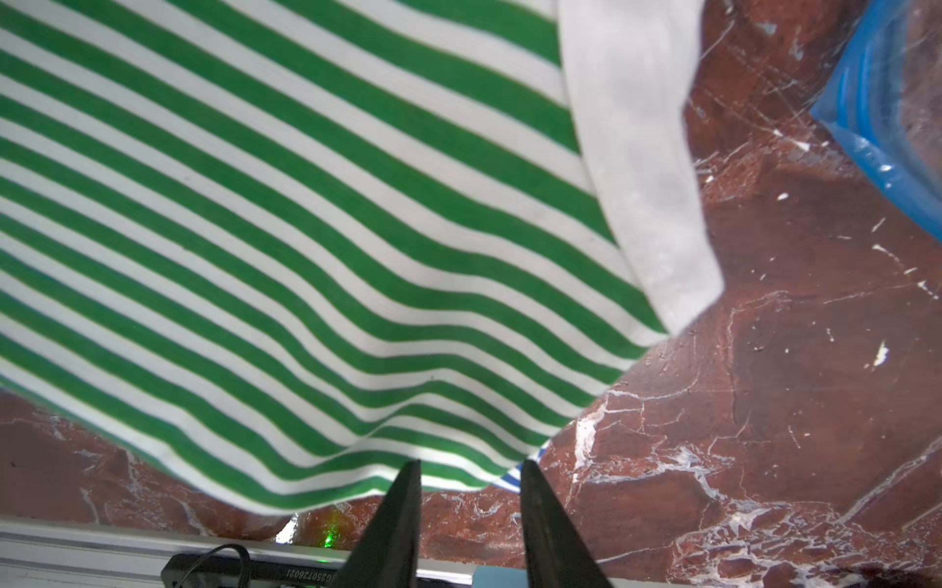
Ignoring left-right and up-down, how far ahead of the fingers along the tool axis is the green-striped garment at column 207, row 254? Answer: 25 mm more.
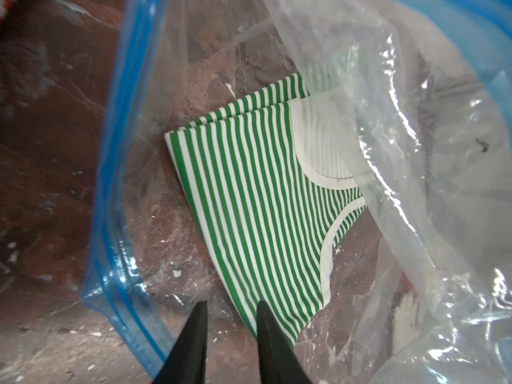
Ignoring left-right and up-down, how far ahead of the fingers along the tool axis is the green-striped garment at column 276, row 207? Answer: 105 mm more.
